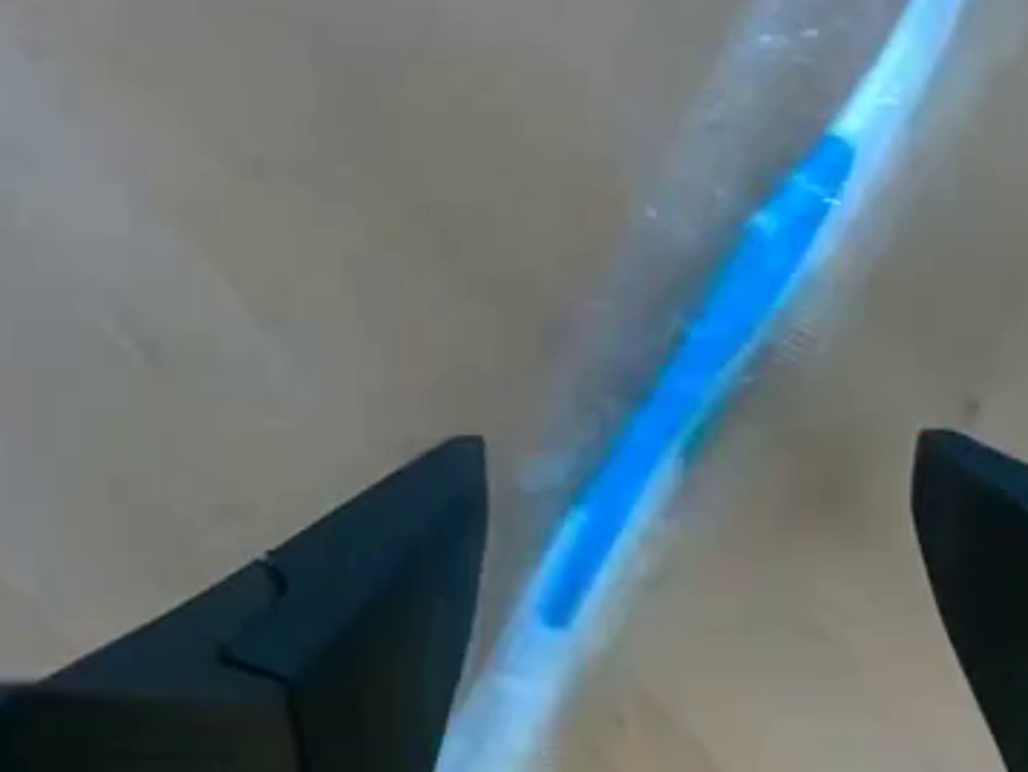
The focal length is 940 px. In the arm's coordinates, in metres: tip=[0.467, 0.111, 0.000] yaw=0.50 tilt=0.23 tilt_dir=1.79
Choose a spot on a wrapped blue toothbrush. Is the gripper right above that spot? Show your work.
Wrapped blue toothbrush: at (704, 361)
Going straight down, the gripper lands at: (713, 468)
Error right in the image ≈ -0.002 m
Error up in the image ≈ 0.013 m
Image right, in the arm's axes = (cos(yaw), sin(yaw)) = (cos(0.50), sin(0.50)) = (0.878, 0.479)
Image up, in the arm's axes = (-sin(yaw), cos(yaw)) = (-0.479, 0.878)
Move = error right * image right + error up * image up = -0.002 * (0.878, 0.479) + 0.013 * (-0.479, 0.878) = (-0.008, 0.010) m
Goal = tip + move = (0.467, 0.111) + (-0.008, 0.010) = (0.459, 0.121) m
Distance to move = sqrt((-0.008)^2 + 0.010^2) = 0.013 m
Lined up (within 0.02 m)? 0.013 < 0.02, so yes
